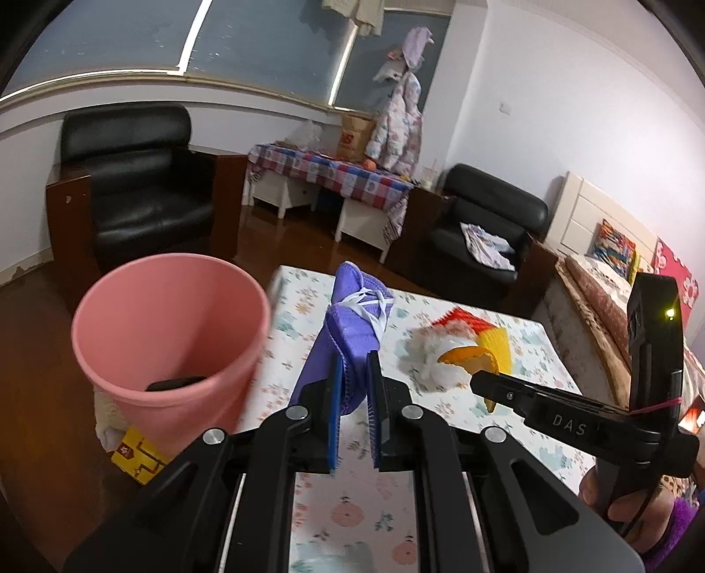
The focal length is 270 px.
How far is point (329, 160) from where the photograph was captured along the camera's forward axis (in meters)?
1.620

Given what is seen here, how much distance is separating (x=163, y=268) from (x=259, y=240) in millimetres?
1349

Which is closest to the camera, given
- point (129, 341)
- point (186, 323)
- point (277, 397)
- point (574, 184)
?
point (277, 397)

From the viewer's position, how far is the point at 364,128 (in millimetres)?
1703

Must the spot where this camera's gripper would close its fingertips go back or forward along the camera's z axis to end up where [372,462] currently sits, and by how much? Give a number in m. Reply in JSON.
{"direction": "forward", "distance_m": 0.065}

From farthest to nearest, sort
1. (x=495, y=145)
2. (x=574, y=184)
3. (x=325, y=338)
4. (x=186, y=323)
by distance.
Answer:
1. (x=495, y=145)
2. (x=574, y=184)
3. (x=186, y=323)
4. (x=325, y=338)

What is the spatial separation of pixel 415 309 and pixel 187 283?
33.4 cm

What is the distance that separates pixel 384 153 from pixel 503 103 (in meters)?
1.076

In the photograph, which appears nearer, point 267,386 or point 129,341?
point 267,386

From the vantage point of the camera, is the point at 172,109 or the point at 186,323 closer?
the point at 186,323

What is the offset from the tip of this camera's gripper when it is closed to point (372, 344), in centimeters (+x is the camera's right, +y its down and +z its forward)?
(0.9, -0.8, 0.3)

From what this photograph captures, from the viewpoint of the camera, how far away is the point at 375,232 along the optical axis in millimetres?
1690

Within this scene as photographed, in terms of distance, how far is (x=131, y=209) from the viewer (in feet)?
2.516

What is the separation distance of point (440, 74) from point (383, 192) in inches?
47.27

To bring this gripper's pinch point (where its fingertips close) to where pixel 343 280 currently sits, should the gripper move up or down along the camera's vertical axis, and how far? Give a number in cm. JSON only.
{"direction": "up", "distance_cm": 4.0}

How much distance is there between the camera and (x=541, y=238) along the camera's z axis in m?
1.580

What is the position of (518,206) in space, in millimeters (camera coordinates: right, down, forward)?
(1141, -583, 1567)

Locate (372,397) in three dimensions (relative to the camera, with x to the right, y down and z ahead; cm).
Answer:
(0.6, 3.8, 9.1)

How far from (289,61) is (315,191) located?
3.940ft

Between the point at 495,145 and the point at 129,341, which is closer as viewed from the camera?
the point at 129,341

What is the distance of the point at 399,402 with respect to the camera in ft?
0.289

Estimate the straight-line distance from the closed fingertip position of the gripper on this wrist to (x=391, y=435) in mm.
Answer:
59

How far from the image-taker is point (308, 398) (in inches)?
3.56

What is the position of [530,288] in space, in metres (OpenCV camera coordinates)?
(0.943, -0.008, 1.235)

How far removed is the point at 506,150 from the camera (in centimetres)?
161.2

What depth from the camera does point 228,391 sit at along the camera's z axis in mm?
198

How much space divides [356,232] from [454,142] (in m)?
1.074
